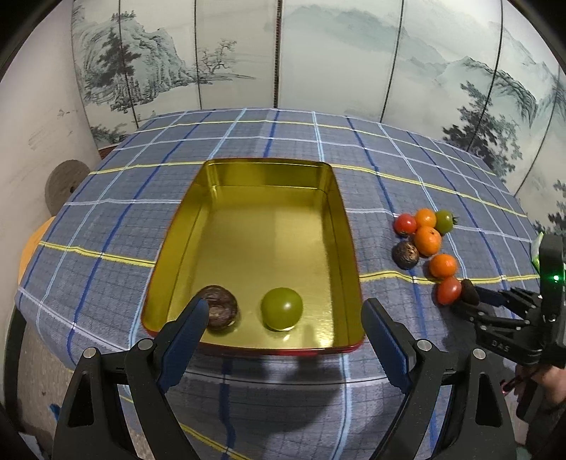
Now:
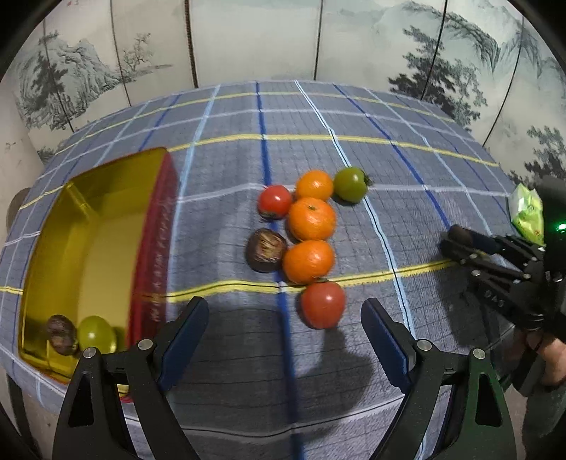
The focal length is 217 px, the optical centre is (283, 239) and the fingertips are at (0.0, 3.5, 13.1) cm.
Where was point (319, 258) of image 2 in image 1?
[451, 264]
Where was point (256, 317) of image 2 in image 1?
[410, 295]
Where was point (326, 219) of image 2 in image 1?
[438, 241]
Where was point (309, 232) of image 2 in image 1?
[431, 247]
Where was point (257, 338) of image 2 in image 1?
[412, 307]
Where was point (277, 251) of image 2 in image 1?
[415, 256]
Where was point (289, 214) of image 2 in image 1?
[416, 234]
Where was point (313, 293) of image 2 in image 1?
[446, 285]
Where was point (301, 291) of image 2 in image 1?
[436, 283]
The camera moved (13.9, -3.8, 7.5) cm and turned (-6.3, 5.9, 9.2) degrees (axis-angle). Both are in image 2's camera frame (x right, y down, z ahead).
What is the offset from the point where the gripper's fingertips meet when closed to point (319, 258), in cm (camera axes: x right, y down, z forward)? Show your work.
Match in image 1: (451, 264)
Lens distortion: too large to triangulate
Depth ≈ 14.5 cm
Right of the camera = (x - centre x) × depth / focal length = (319 - 283) × 14.5 / 217 = 2.4 cm
Down from the camera = (y - centre y) × depth / focal length = (258 - 239) × 14.5 / 217 = 1.3 cm
From the fingertips = (right, down, depth) - fingertips = (2.4, 1.3, 14.5) - (0.0, 3.5, 13.1) = (2.4, -2.2, 1.4) cm
If I closed now, would that point be between the fingertips? no
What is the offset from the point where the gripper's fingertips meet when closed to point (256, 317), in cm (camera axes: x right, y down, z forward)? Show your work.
Match in image 1: (410, 295)
Lens distortion: too large to triangulate
Depth ≈ 14.4 cm
Right of the camera ≈ -1.9 cm
Down from the camera ≈ 5.5 cm
From the fingertips = (right, down, depth) - fingertips = (-1.9, 5.5, 14.4) - (0.0, 3.5, 13.1) = (-1.9, 2.0, 1.3) cm
If I closed now, would that point be between the fingertips? no
